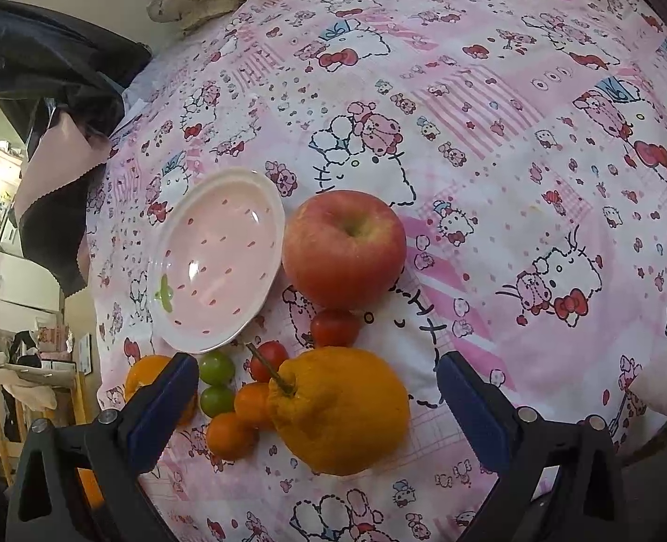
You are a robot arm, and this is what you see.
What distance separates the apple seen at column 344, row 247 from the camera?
The camera is 16.5 cm from the apple seen at column 344, row 247.
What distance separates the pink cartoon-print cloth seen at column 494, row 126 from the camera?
The camera is 19.2 cm from the pink cartoon-print cloth seen at column 494, row 126.
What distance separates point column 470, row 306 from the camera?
The camera is 18.0 cm from point column 470, row 306.
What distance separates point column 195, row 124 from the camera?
The camera is 40.3 cm from point column 195, row 124.
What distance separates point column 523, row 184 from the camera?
The camera is 17.5 cm from point column 523, row 184.
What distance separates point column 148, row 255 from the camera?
The camera is 35.4 cm from point column 148, row 255.
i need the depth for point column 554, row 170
Somewhere near 16.3 cm.
